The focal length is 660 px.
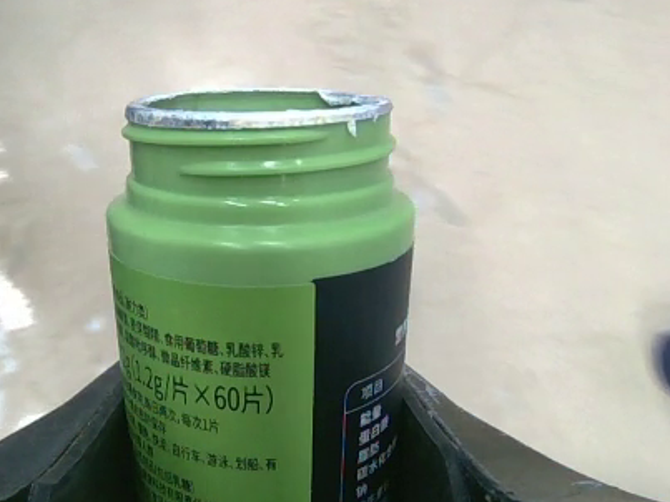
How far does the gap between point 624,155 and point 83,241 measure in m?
0.348

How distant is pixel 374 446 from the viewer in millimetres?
102

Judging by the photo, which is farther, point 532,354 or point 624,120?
point 624,120

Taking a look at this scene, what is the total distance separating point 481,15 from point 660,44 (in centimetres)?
12.9

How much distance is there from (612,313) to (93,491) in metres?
0.384

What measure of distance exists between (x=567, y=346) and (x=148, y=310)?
35.8cm

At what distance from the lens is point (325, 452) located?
3.73 inches

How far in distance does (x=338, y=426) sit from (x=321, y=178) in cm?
3.6

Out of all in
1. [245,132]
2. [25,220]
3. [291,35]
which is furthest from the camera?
[291,35]

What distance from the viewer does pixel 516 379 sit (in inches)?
15.41

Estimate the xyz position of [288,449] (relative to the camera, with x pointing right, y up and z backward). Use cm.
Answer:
(-0.7, -2.8, -9.2)

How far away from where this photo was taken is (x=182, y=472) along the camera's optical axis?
0.094m

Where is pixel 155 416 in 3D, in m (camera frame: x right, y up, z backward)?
(-0.027, -0.025, -0.095)

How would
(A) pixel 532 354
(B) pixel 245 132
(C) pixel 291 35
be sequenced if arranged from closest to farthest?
1. (B) pixel 245 132
2. (A) pixel 532 354
3. (C) pixel 291 35

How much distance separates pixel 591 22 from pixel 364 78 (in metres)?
0.170

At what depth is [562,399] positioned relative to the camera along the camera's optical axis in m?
0.393

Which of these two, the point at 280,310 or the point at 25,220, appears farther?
the point at 25,220

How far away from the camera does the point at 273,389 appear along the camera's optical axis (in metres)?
0.089

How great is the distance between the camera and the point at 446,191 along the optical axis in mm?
418

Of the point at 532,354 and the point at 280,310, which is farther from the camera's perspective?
the point at 532,354

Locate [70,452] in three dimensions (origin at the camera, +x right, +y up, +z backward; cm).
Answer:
(-3.6, -2.7, -8.4)

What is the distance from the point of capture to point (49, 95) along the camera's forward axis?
38.9 cm

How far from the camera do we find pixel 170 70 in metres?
0.408
